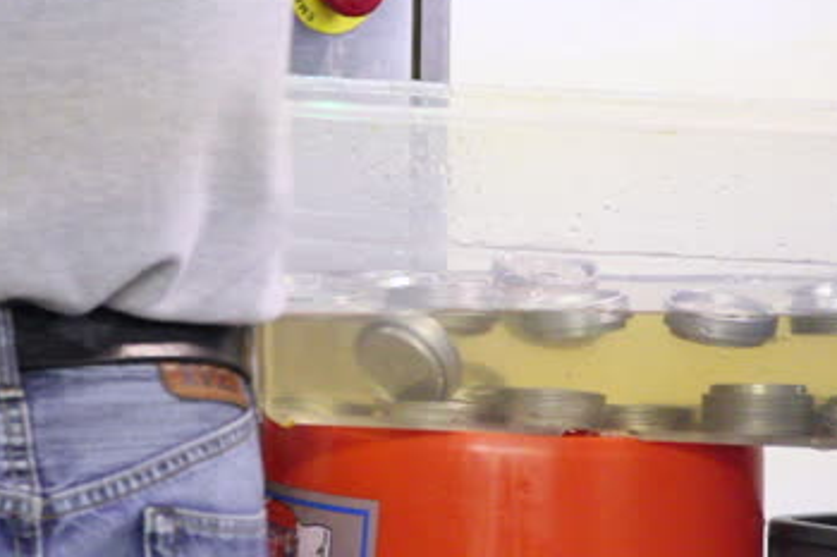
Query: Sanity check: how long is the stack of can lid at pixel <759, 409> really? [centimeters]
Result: 6.7 centimeters
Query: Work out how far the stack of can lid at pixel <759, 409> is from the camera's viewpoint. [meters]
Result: 1.333 meters
